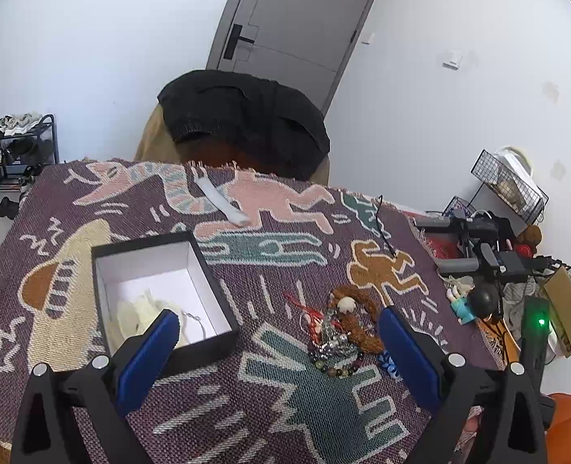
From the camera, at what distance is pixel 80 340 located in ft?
0.522

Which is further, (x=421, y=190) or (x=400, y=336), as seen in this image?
(x=421, y=190)

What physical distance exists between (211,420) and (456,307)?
43.8 cm

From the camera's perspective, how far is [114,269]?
8.13 inches

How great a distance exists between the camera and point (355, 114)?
139.5cm

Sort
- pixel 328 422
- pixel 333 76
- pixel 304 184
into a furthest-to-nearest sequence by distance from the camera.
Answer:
pixel 333 76 → pixel 304 184 → pixel 328 422

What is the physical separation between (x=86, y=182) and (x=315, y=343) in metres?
0.410

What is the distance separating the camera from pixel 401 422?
0.648 ft

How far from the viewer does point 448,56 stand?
746 millimetres

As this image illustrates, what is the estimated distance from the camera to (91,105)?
1.085 metres

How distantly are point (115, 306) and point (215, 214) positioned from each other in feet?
0.669

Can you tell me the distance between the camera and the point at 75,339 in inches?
6.16

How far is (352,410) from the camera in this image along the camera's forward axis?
0.201 m

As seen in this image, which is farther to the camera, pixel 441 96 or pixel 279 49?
pixel 279 49

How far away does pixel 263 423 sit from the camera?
0.563ft

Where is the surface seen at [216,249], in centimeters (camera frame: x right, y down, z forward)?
(-8.9, 2.2, 31.3)

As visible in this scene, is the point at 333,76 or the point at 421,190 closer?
the point at 421,190

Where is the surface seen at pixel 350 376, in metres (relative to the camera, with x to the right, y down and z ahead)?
(0.072, 0.157, 0.234)

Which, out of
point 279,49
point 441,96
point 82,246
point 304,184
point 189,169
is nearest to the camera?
point 82,246

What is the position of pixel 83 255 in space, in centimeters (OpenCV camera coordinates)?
(-24.0, 2.7, 22.5)

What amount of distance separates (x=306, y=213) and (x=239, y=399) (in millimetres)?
333

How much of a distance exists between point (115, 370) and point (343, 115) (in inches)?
67.49

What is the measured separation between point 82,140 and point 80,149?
0.263 ft
